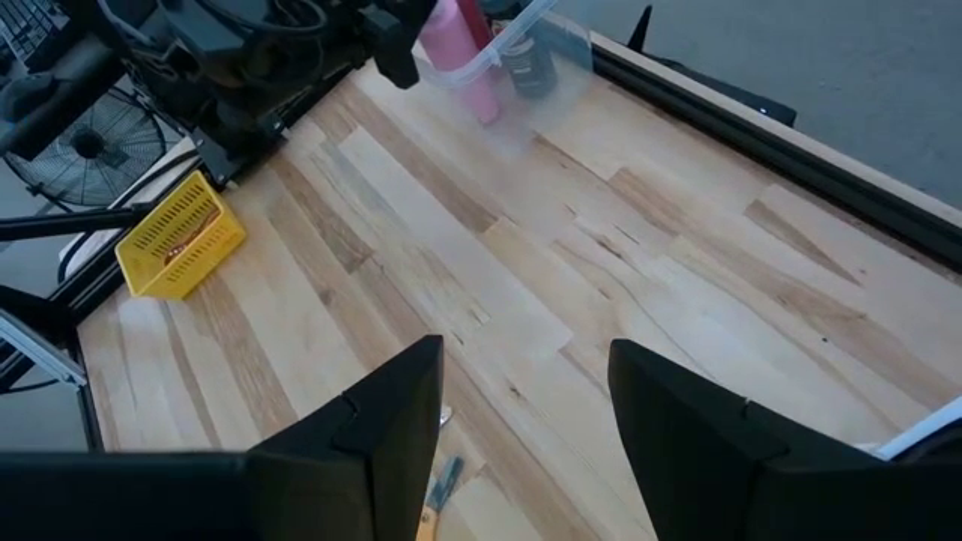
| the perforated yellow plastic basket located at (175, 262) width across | 16.6 cm |
